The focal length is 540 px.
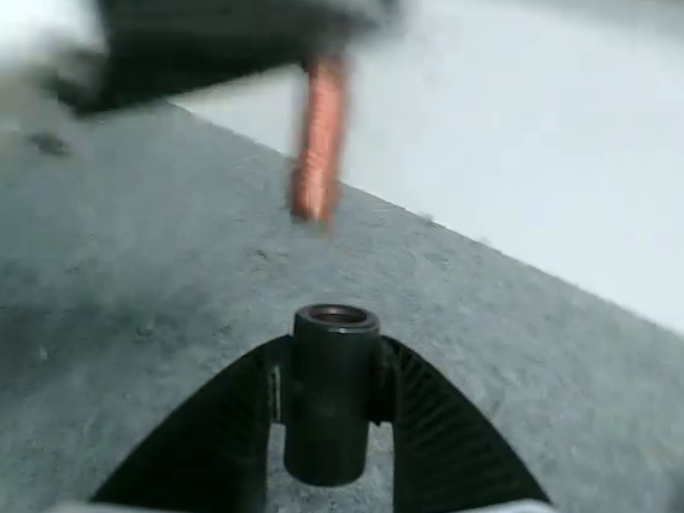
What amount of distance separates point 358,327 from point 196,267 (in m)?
0.284

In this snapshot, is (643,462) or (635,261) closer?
(643,462)

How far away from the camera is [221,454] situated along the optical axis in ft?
0.289

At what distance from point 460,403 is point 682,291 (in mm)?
395

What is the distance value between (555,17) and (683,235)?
192mm

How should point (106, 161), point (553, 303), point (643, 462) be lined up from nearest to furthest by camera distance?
point (643, 462) < point (553, 303) < point (106, 161)

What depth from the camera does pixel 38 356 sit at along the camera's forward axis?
0.947 feet

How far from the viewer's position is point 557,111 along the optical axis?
0.428 metres

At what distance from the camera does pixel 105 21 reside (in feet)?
0.312

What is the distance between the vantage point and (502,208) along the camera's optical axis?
0.479 metres

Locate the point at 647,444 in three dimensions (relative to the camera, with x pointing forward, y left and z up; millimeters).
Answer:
(309, -175, -108)

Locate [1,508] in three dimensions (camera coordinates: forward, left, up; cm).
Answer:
(21.8, 13.3, -9.8)

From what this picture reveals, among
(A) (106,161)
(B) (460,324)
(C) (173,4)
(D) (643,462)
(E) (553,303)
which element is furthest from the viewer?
(A) (106,161)

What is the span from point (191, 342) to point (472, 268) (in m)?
0.242

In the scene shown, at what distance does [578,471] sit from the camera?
0.926 feet

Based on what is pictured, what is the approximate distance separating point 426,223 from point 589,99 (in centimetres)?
17.4

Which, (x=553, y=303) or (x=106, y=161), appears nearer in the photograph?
(x=553, y=303)

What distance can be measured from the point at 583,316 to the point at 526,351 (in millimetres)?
83

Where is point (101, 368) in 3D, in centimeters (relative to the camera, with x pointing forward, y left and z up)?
(28.9, 12.4, -5.8)

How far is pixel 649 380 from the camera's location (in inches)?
14.27

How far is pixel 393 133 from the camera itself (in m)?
0.520

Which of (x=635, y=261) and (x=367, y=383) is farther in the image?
(x=635, y=261)

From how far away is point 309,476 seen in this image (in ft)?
0.405
